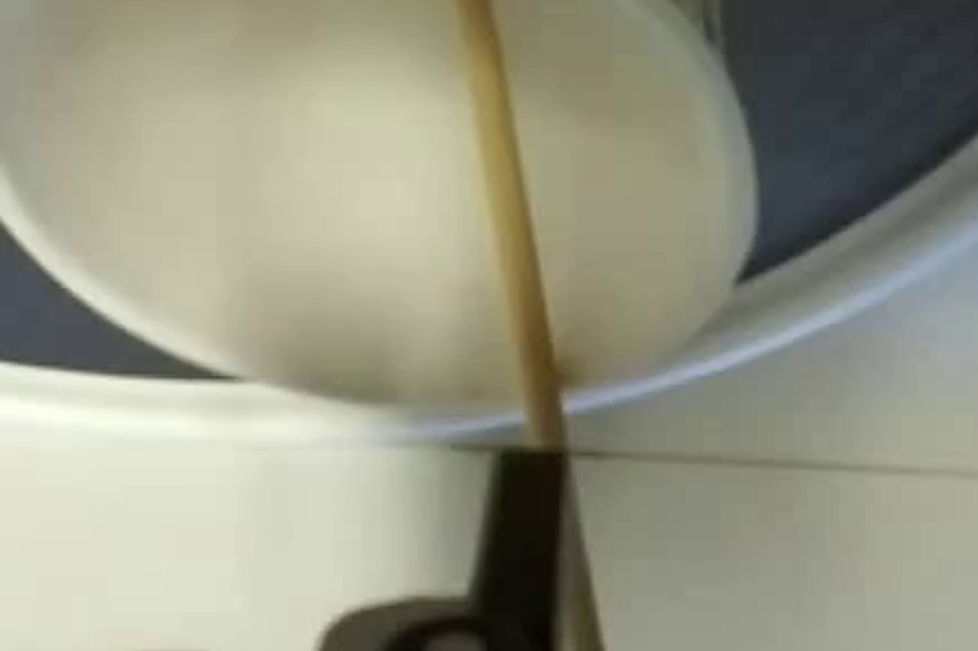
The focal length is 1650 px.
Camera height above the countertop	250 mm
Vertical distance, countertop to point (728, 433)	0 mm
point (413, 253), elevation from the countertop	121 mm
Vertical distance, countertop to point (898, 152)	16 mm
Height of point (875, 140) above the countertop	17 mm
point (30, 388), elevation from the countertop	25 mm
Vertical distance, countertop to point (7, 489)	21 mm
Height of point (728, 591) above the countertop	40 mm
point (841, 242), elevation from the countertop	17 mm
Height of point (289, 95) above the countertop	109 mm
